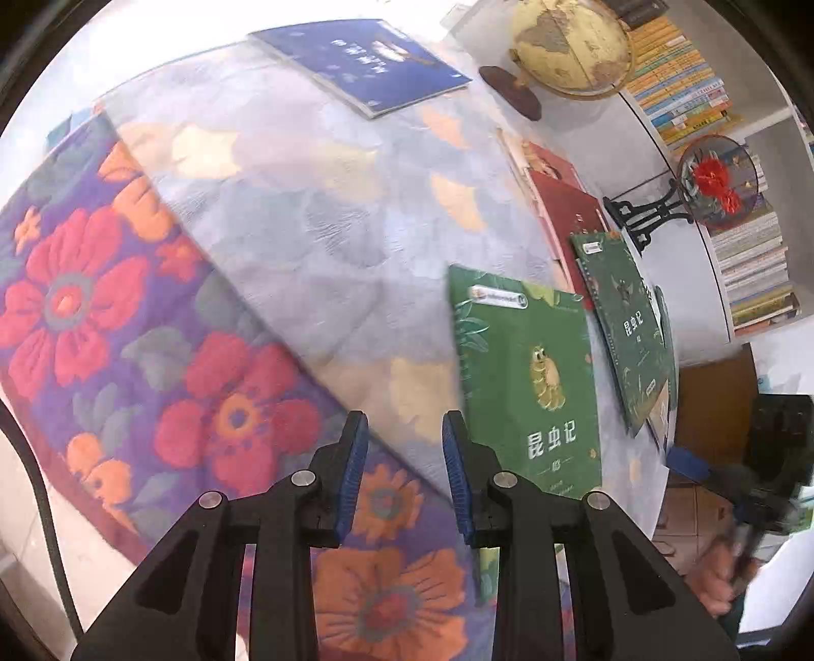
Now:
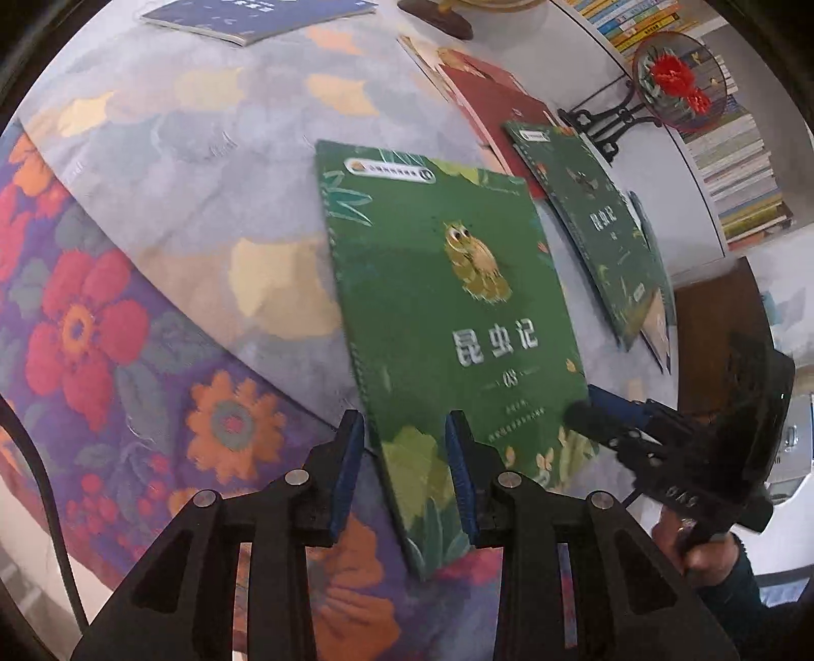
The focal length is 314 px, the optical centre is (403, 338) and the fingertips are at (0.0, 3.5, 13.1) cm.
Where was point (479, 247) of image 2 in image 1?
[550, 365]
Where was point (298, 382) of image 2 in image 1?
[434, 471]
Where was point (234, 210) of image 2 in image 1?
[390, 325]
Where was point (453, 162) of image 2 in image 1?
[537, 284]
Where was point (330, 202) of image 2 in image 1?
[463, 331]
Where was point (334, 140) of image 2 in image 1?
[461, 264]
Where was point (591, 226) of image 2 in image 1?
[623, 333]
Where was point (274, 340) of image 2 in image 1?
[422, 441]
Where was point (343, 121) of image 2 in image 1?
[463, 237]
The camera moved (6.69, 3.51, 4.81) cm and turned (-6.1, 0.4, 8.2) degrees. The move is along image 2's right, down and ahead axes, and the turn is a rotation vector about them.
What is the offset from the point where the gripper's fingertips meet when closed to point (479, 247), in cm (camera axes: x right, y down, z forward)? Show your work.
In image 1: (550, 365)
Lens distortion: too large to triangulate
Estimated depth ≈ 18.1 cm
Right of the camera ≈ 4.6 cm
Down from the camera ≈ -5.5 cm
From the fingertips = (right, down, depth) - fingertips = (4.6, -5.5, 18.1) - (0.0, 3.5, 13.1) = (4.6, -9.0, 5.0) cm
Between the fingers? no
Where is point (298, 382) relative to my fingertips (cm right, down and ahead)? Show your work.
In image 1: (434, 471)
Lens distortion: small
With the camera's turn undone = (434, 471) rotated by (6.1, -0.4, -8.2) degrees = (446, 428)
Parallax in x = 446 - 298 = 148 px
Pixels from centre = 446 - 403 = 43 px
Depth = (focal length × move right - pixels from centre × move ahead) / parallax = (314 × 6.69 - 43 × 4.81) / 148 = (2100.66 - 206.83) / 148 = 1893.83 / 148 = 12.8 cm
Right of the camera ≈ -4.5 cm
Down from the camera ≈ 1.9 cm
From the fingertips = (right, down, depth) - fingertips = (-4.5, 1.9, 12.8) - (0.0, 3.5, 13.1) = (-4.5, -1.6, -0.3) cm
Between the fingers? maybe
